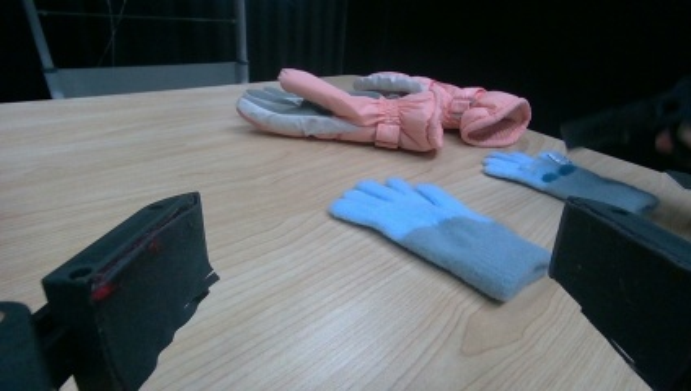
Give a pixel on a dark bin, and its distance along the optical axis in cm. Not in view.
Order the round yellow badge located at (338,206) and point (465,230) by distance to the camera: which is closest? No round yellow badge in view.
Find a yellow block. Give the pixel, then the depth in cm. No yellow block in view.
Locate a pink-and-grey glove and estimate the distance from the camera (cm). (359,114), 33.2 centimeters
